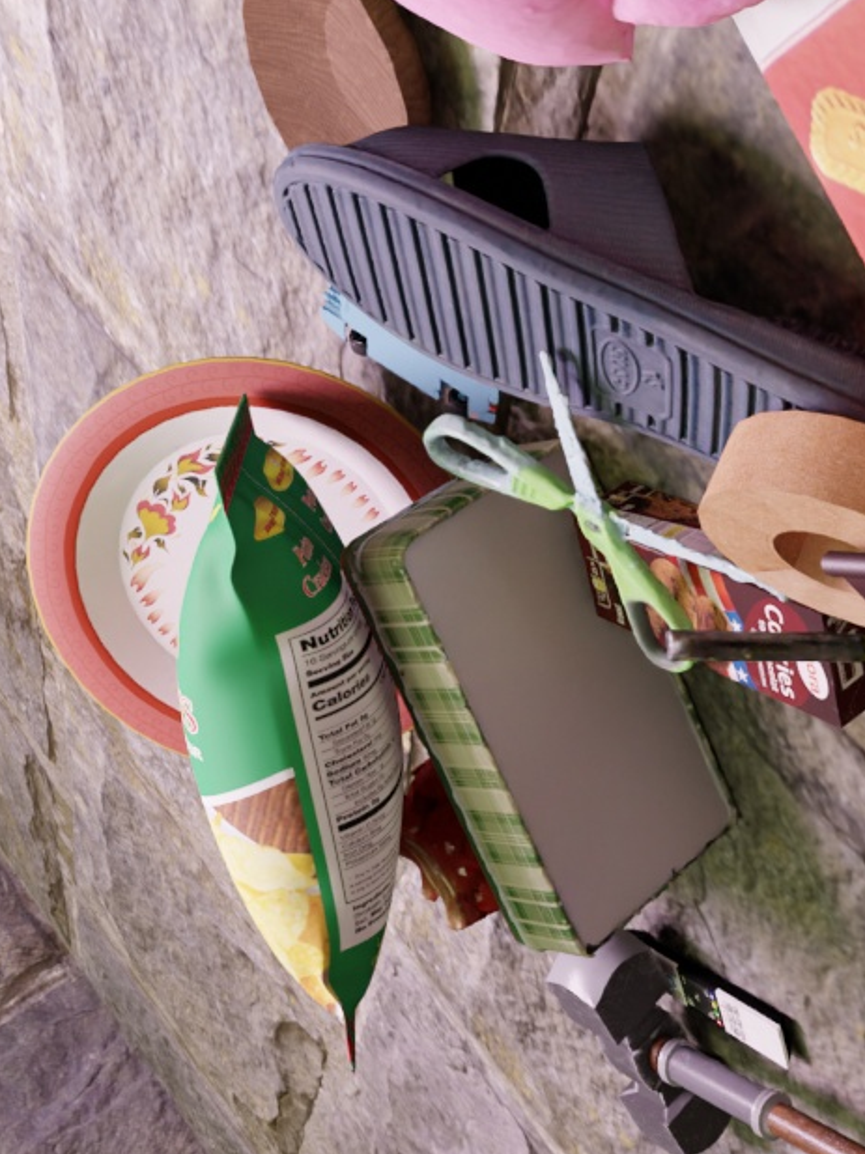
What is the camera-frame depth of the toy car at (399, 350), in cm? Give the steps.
Edges: (321, 308), (503, 418)
Actual size across the line of sight ≈ 9.5 cm
Size in the image = √((503 - 321)² + (418 - 308)²) = 213 px
Focal length ≈ 1710 px
Distance from the camera = focal length · actual size / size in the image = 1710 · 9.5 / 213 = 76.3 cm
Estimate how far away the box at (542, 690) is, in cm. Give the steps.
Edges: (444, 485), (643, 906)
Actual size across the line of sight ≈ 20.2 cm
Size in the image = √((643 - 444)² + (906 - 485)²) = 466 px
Distance from the camera = focal length · actual size / size in the image = 1710 · 20.2 / 466 = 74.1 cm
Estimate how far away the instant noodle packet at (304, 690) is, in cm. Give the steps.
Edges: (240, 401), (351, 1056)
Actual size across the line of sight ≈ 29.3 cm
Size in the image = √((351 - 240)² + (1056 - 401)²) = 664 px
Distance from the camera = focal length · actual size / size in the image = 1710 · 29.3 / 664 = 75.5 cm
